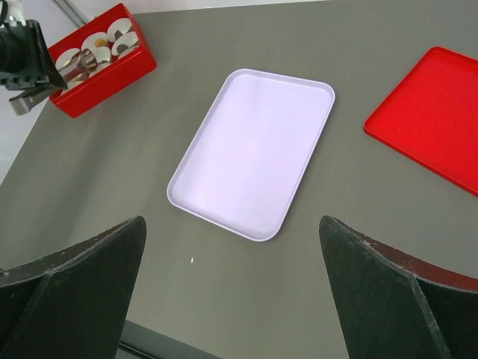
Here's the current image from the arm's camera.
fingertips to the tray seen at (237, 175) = 37 cm
